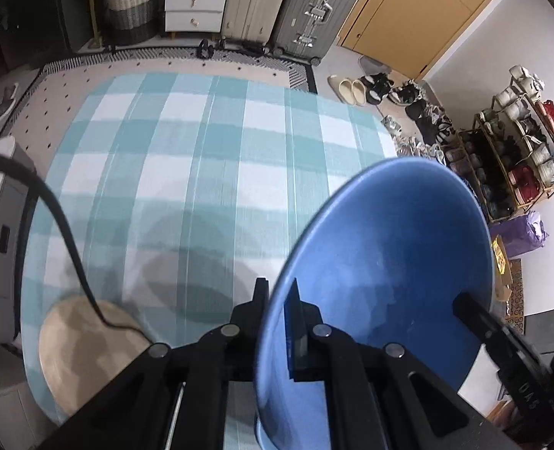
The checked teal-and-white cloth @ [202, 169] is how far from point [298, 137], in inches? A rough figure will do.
About 7 in
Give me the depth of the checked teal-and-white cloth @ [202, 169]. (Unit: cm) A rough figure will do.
About 33 cm
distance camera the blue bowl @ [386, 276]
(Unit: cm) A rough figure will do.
About 16 cm
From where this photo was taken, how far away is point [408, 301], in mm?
About 152 mm
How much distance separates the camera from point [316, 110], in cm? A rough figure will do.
About 44 cm
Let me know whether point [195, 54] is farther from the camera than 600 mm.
Yes
